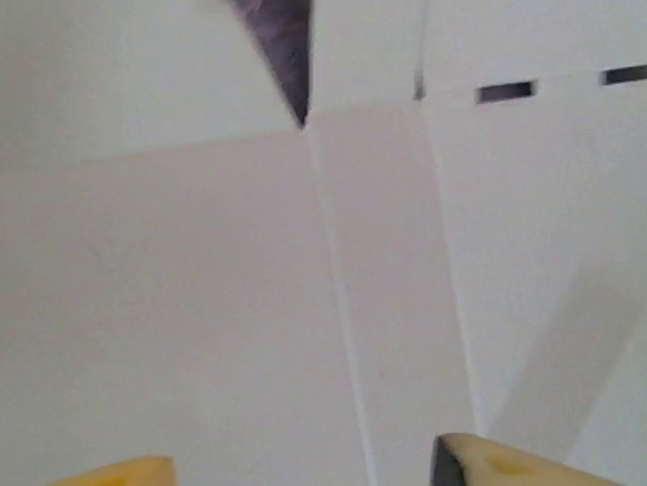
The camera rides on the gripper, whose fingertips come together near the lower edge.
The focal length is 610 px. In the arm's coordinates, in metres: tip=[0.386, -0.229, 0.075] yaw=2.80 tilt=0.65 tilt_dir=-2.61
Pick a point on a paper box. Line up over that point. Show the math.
Paper box: pixel (87, 255)
Spot straight below the gripper: (196, 393)
Offset right in the picture: about -0.025 m
Offset up in the picture: about 0.034 m
Picture right, in the arm's axes = (cos(yaw), sin(yaw)) = (cos(2.80), sin(2.80)) = (-0.942, 0.335)
Picture up, in the arm's axes = (-sin(yaw), cos(yaw)) = (-0.335, -0.942)
Move = offset right * picture right + offset up * picture up = -0.025 * (-0.942, 0.335) + 0.034 * (-0.335, -0.942) = (0.012, -0.040) m
New position = tip + move = (0.386, -0.229) + (0.012, -0.040) = (0.398, -0.269) m
Distance to move = sqrt(0.012^2 + (-0.040)^2) = 0.042 m
Lined up to begin with (within 0.02 m)? 0.042 >= 0.02, so no
